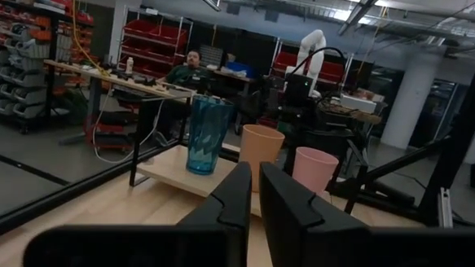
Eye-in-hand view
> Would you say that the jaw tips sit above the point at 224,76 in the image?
no
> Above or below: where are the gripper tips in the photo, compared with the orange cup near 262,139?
below
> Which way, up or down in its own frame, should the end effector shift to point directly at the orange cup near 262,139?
down
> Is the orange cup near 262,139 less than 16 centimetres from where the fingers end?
no
